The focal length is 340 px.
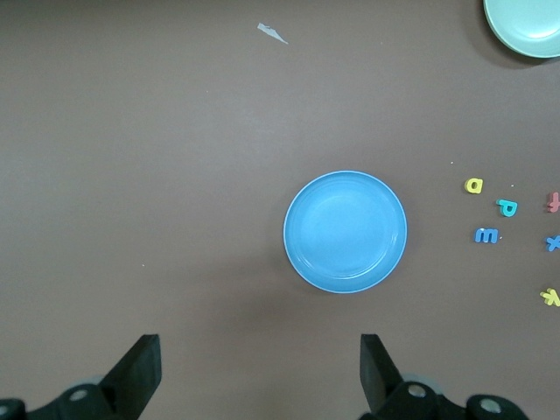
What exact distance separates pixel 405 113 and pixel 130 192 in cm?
46.3

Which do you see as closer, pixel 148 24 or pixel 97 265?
pixel 148 24

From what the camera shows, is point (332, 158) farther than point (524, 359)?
No

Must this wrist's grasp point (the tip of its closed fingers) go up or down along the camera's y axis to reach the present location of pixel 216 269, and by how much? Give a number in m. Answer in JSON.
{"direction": "down", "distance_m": 0.031}

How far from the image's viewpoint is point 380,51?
53.3cm

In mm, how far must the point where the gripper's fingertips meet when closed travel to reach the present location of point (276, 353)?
452

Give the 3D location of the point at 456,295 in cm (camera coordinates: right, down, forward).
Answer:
(29.6, 13.9, 57.4)

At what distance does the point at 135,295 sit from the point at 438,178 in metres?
0.540

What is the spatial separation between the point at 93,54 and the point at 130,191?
22.0 cm

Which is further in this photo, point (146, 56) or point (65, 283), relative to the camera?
point (65, 283)

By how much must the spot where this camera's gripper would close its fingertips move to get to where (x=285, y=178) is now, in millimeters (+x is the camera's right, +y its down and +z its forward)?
(15, -120, 387)

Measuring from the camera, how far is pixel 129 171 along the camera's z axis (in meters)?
0.546

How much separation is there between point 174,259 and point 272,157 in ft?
0.767

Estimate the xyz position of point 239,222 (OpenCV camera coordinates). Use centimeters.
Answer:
(-7.1, 1.4, 55.7)

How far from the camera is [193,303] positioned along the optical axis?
1.866ft

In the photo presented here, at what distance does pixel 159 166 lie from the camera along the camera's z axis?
1.790 feet

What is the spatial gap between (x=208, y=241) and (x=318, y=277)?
0.625ft

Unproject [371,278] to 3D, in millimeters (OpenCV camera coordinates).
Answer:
(144, 105, 551)

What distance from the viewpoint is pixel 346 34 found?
0.530m

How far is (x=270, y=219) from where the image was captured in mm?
558

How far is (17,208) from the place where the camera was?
0.549 m

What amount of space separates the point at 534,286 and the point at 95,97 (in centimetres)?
79.1

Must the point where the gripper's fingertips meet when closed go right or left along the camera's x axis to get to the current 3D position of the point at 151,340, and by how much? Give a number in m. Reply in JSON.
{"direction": "left", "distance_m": 0.045}

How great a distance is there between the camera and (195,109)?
21.17 inches

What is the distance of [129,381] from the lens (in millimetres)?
119
